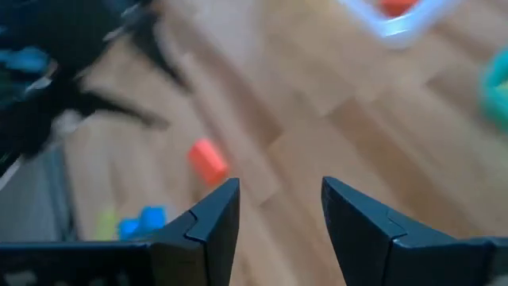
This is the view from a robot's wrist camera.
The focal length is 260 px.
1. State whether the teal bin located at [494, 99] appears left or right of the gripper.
right
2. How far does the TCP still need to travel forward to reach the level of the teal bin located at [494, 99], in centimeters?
9 cm
